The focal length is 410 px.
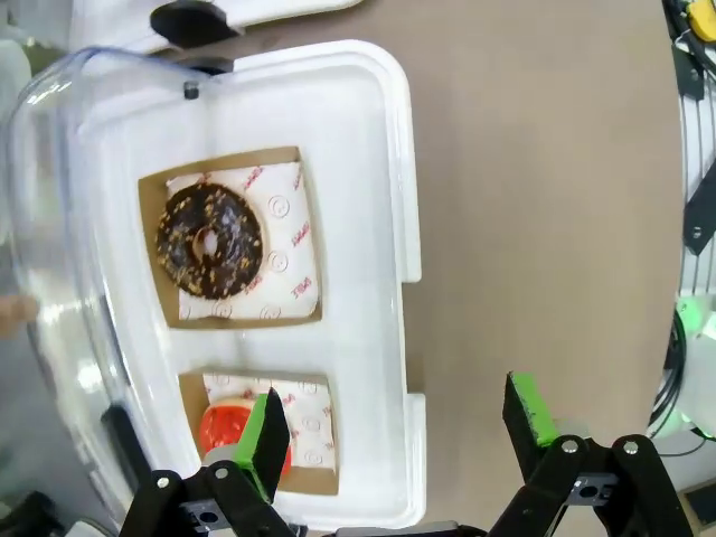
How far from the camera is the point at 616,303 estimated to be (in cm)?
30.6

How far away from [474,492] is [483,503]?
0.074ft

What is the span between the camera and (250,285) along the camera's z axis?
32.4cm

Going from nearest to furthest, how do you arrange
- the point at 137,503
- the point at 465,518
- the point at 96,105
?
the point at 137,503 → the point at 96,105 → the point at 465,518

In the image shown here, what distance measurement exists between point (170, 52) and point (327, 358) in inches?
11.98

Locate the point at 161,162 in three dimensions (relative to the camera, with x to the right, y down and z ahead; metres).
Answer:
(-0.169, -0.096, 0.315)

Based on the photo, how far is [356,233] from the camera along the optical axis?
0.311m

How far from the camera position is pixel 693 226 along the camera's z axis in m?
0.393

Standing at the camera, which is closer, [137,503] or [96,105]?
[137,503]

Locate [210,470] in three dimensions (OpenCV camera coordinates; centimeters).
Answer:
(-4.2, 5.6, 10.2)

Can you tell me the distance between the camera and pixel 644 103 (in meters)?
0.260

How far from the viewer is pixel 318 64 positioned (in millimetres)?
266

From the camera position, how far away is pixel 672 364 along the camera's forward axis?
41.9 centimetres

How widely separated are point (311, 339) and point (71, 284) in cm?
24.8

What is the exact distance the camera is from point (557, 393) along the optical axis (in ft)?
1.092

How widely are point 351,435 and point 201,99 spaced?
12.63 inches

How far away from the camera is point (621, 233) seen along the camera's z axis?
11.46 inches

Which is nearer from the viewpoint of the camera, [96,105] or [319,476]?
[96,105]

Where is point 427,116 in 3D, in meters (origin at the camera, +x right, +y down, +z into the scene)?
(0.054, -0.119, 0.289)

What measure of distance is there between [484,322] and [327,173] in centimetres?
17.5

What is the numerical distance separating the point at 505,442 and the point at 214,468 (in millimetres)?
329

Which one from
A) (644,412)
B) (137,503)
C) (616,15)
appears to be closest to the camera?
(137,503)

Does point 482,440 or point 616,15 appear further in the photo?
point 482,440
